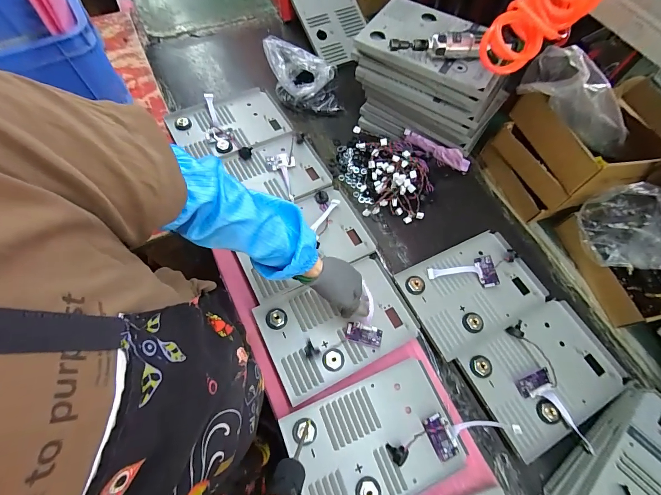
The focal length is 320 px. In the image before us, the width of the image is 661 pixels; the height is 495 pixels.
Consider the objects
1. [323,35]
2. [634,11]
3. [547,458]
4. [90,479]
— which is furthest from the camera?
[323,35]

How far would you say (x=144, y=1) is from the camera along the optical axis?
1.024 metres

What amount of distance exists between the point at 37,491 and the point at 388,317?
52.3 centimetres

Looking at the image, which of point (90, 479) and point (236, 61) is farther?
point (236, 61)

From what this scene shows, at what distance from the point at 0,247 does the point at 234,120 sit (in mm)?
741

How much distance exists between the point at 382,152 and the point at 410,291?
0.334 meters

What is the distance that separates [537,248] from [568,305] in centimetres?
13.1

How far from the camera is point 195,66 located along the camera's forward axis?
910mm

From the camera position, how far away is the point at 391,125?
78.4 centimetres

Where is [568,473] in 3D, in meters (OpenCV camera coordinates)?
(0.374, 0.356, 0.500)

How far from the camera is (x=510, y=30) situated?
485 millimetres

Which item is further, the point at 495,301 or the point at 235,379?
the point at 495,301

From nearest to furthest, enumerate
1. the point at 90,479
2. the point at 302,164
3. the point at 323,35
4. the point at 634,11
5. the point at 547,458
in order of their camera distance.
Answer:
the point at 90,479
the point at 634,11
the point at 547,458
the point at 302,164
the point at 323,35

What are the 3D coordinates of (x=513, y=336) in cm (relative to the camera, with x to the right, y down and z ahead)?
(33.9, 16.6, 59.0)

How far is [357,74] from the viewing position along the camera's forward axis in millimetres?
696

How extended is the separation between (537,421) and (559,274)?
310 mm

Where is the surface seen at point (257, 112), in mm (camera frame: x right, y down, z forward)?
(-191, -354, 832)

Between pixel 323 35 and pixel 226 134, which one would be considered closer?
pixel 226 134

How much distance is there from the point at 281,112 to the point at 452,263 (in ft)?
1.880

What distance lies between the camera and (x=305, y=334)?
579 millimetres

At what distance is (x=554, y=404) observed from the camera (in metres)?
0.531

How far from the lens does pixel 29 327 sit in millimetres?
155

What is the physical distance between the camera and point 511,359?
0.574 metres
